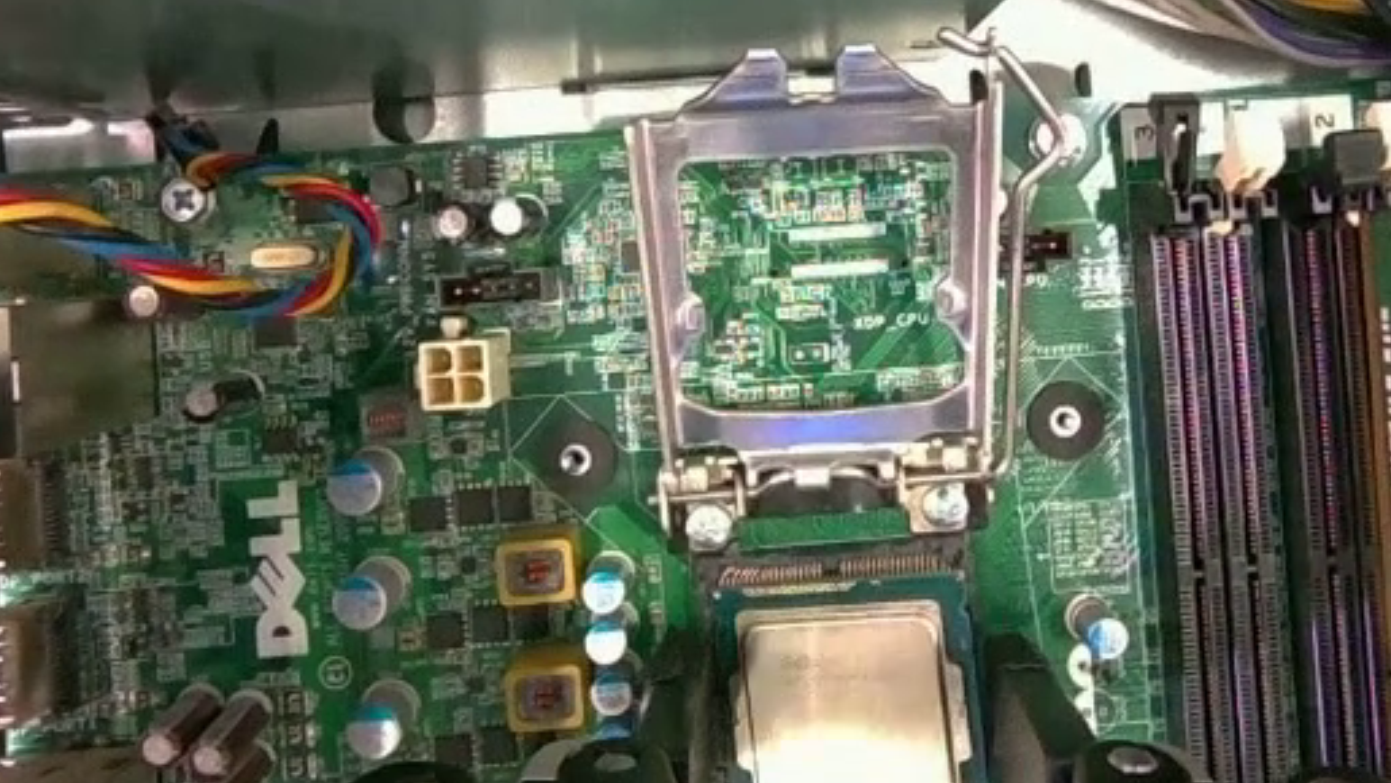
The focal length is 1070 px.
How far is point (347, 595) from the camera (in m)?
0.154
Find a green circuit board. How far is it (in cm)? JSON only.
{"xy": [830, 236], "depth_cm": 16.5}
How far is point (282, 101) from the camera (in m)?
0.165
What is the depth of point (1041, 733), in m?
0.119
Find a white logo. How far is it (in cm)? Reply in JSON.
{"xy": [279, 584], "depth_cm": 16.1}
